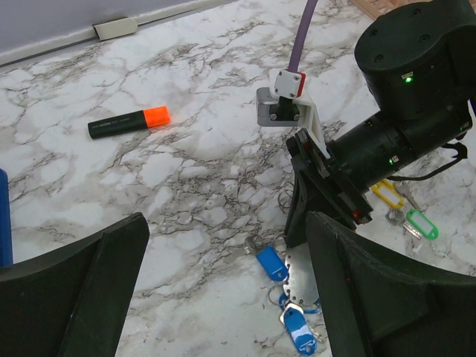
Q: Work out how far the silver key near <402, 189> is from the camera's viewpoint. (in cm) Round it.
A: 42 centimeters
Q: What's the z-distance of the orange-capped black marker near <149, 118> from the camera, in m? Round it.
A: 0.39 meters
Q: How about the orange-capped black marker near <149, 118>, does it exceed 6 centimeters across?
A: no
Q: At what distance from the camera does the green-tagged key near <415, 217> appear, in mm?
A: 395 millimeters
